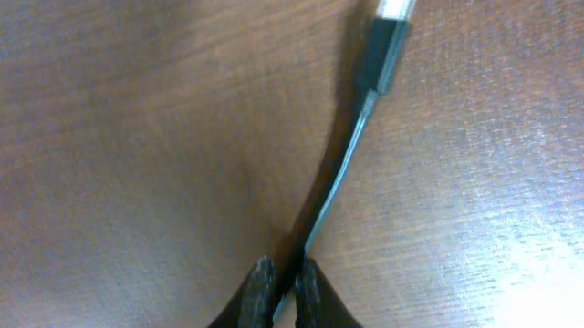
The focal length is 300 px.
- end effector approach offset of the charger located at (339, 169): 13 millimeters.
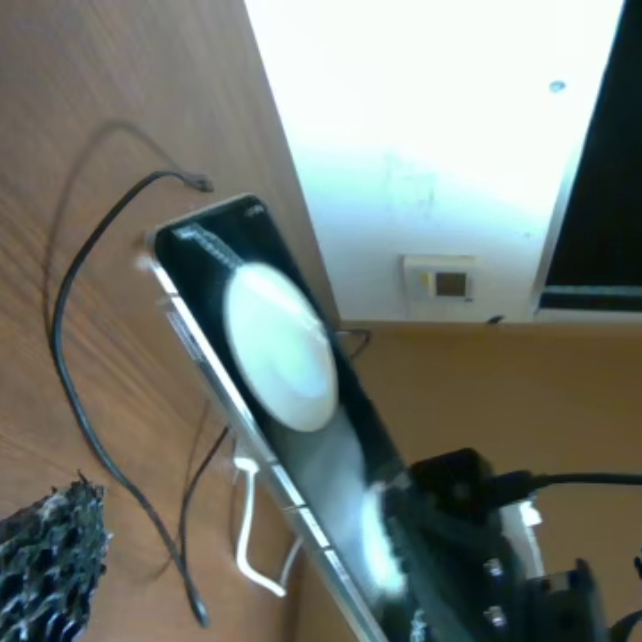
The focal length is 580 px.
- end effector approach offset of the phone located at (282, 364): 82 millimeters.
